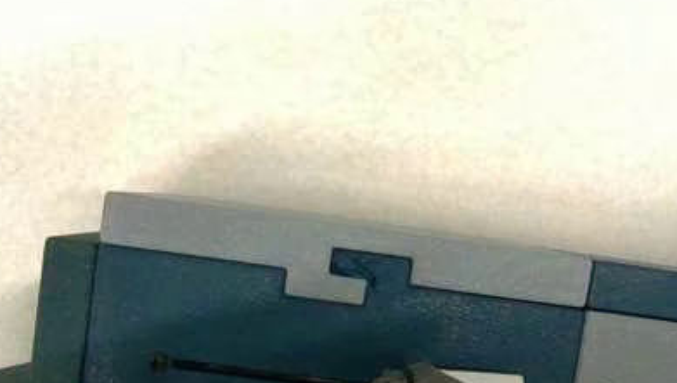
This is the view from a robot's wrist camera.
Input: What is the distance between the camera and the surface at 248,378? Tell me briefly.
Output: The scene depth at the surface at 248,378 is 148 mm.
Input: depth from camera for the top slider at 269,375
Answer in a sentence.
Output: From the viewpoint of this photo, the top slider at 269,375 is 148 mm away.
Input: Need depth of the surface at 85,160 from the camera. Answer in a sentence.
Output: From where the picture was taken, the surface at 85,160 is about 234 mm away.
